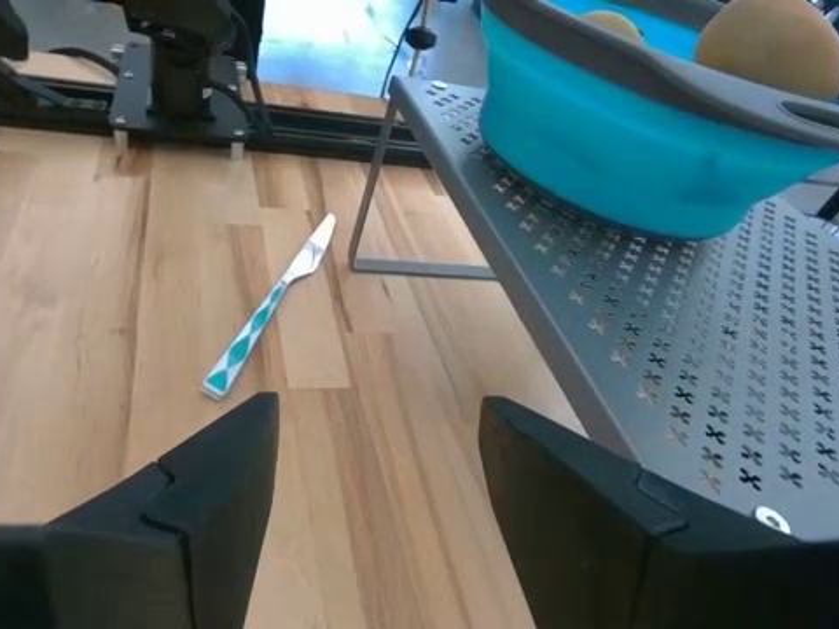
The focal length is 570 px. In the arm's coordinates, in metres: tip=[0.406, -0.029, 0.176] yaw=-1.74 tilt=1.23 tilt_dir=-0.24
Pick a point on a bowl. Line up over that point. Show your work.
Bowl: pixel (623, 121)
Where the gripper would land: below the picture
Error right in the picture: about 0.093 m
Error up in the picture: about 0.138 m
Picture right, in the arm's axes = (cos(yaw), sin(yaw)) = (cos(-1.74), sin(-1.74)) = (-0.168, -0.986)
Picture up, in the arm's axes = (-sin(yaw), cos(yaw)) = (0.986, -0.168)
Move = error right * picture right + error up * picture up = 0.093 * (-0.168, -0.986) + 0.138 * (0.986, -0.168) = (0.120, -0.115) m
New position = tip + move = (0.406, -0.029) + (0.120, -0.115) = (0.526, -0.144) m
Distance to move = sqrt(0.120^2 + (-0.115)^2) = 0.166 m
Lined up before moving (within 0.02 m)? 0.166 >= 0.02, so no
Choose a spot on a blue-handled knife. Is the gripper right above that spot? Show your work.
Blue-handled knife: pixel (263, 313)
Where the gripper would land: below the picture
Error right in the picture: about -0.029 m
Error up in the picture: about 0.229 m
Picture right, in the arm's axes = (cos(yaw), sin(yaw)) = (cos(-1.74), sin(-1.74)) = (-0.168, -0.986)
Picture up, in the arm's axes = (-sin(yaw), cos(yaw)) = (0.986, -0.168)
Move = error right * picture right + error up * picture up = -0.029 * (-0.168, -0.986) + 0.229 * (0.986, -0.168) = (0.231, -0.010) m
New position = tip + move = (0.406, -0.029) + (0.231, -0.010) = (0.637, -0.039) m
Distance to move = sqrt(0.231^2 + (-0.010)^2) = 0.231 m
Lined up (within 0.02 m)? 0.231 >= 0.02, so no
